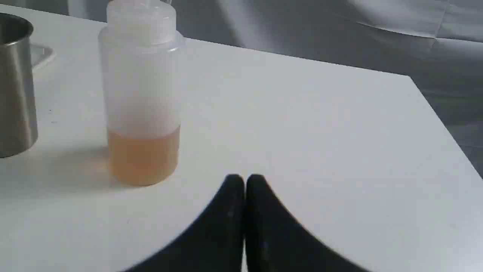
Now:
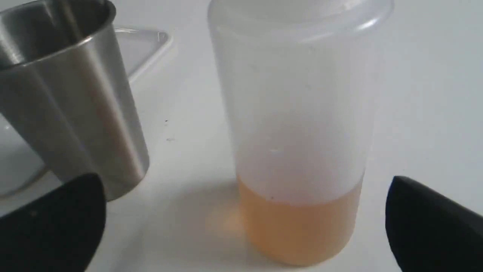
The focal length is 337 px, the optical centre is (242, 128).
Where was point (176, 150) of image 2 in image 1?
[59, 128]
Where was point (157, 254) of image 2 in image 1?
[47, 185]
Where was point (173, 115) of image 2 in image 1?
[56, 106]
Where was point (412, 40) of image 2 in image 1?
[233, 71]
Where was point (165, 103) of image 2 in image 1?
[48, 98]
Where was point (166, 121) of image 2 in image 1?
[50, 110]
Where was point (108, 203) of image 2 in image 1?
[3, 158]
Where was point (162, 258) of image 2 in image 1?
[51, 187]
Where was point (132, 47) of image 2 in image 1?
hidden
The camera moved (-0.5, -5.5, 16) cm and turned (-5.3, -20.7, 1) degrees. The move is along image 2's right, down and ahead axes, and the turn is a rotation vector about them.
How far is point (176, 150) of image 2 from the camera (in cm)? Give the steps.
In image 1: (59, 128)
Lens distortion: small
Without the rotation = (59, 128) rotated by (5.3, 20.7, -1) degrees = (195, 100)
Parallax in y = 100 − 150 = -50 px
Pixels from centre = 100 − 128 = -28 px
Depth = (focal length × move down − pixels from centre × move ahead) / parallax = (337 × (-5.5) − (-28) × 16) / (-50) = (-1853.5 − (-448)) / (-50) = -1405.5 / (-50) = 28.1 cm
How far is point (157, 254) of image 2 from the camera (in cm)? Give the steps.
In image 1: (47, 185)
Lens distortion: small
Without the rotation = (47, 185) rotated by (5.3, 20.7, -1) degrees = (188, 150)
Parallax in y = 150 − 254 = -104 px
Pixels from centre = 150 − 128 = 22 px
Depth = (focal length × move down − pixels from centre × move ahead) / parallax = (337 × (-5.5) − 22 × 16) / (-104) = (-1853.5 − 352) / (-104) = -2205.5 / (-104) = 21.2 cm
